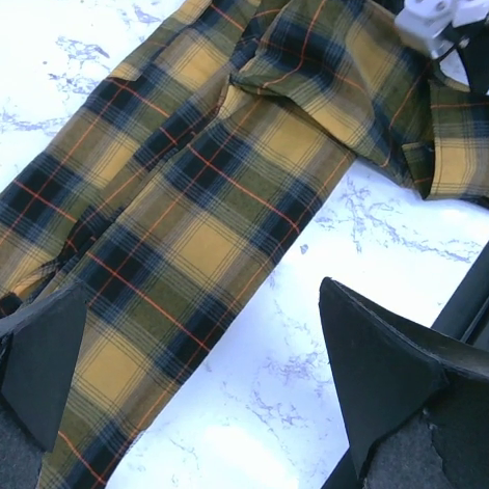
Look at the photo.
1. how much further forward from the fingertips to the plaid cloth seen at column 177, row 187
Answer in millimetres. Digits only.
199
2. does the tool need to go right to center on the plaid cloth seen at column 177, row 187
no
